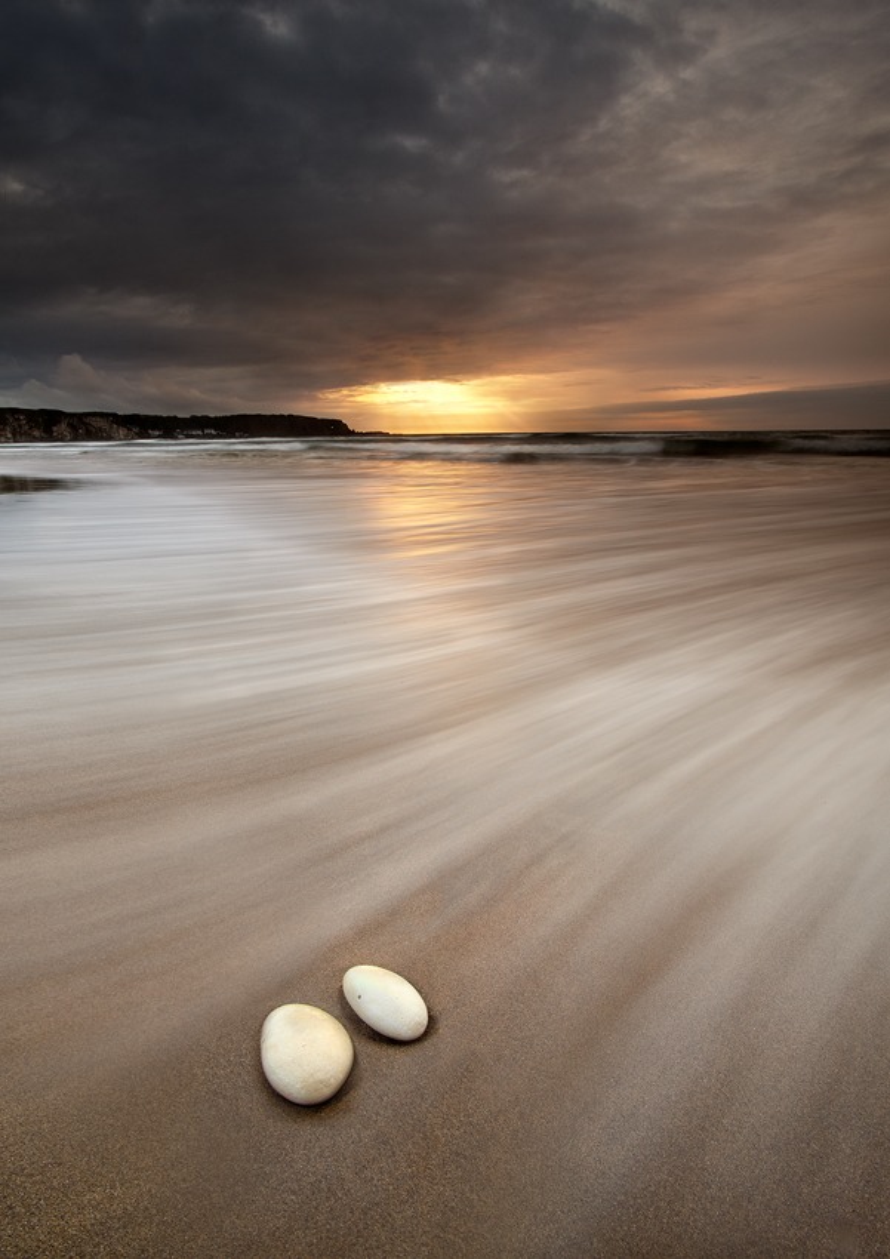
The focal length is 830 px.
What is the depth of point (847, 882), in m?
1.209
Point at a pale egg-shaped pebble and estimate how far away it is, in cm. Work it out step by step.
Pixel: (305, 1053)
Edge pixels: (282, 1006), (326, 1099)
Size in the image = √((326 − 282)² + (1099 − 1006)²) = 103 px
True size ≈ 11.0 cm
Depth = focal length × true size / size in the image = 830 × 11.0 / 103 = 88.6 cm
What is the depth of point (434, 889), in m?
1.184
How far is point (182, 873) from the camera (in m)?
1.198
